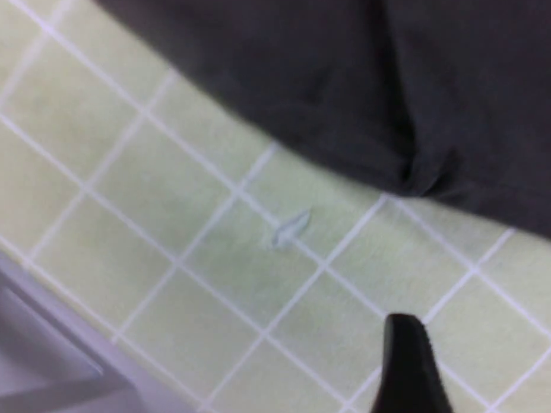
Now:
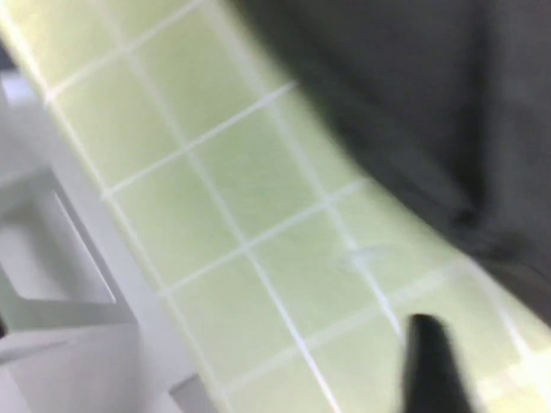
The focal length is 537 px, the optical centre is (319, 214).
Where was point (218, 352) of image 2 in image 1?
[189, 371]
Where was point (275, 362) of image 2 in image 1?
[246, 360]
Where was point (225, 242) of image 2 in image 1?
[157, 264]
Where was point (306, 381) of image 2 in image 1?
[281, 367]
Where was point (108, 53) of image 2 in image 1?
out of view
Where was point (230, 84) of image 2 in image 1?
[106, 112]
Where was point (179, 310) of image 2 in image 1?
[136, 346]
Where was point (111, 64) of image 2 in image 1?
out of view
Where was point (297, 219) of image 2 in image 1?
[216, 217]
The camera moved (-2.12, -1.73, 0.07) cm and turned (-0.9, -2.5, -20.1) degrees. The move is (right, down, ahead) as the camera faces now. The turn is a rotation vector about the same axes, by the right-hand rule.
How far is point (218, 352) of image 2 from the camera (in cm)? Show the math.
In image 1: (189, 371)
Lens distortion: small
Corrected for the turn = (189, 371) rotated by (0.9, 2.5, 20.1) degrees = (170, 311)
Parallax in x = 170 − 218 = -48 px
Pixels from centre = 170 − 319 = -149 px
Depth = (focal length × move right − pixels from centre × move ahead) / parallax = (537 × (-2.12) − (-149) × 0.07) / (-48) = (-1138.44 − (-10.43)) / (-48) = -1128.01 / (-48) = 23.5 cm
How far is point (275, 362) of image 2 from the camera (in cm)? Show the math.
In image 1: (246, 360)
Lens distortion: small
Corrected for the turn = (246, 360) rotated by (0.9, 2.5, 20.1) degrees = (226, 321)
Parallax in x = 226 − 275 = -49 px
Pixels from centre = 226 − 319 = -93 px
Depth = (focal length × move right − pixels from centre × move ahead) / parallax = (537 × (-2.12) − (-93) × 0.07) / (-49) = (-1138.44 − (-6.51)) / (-49) = -1131.93 / (-49) = 23.1 cm
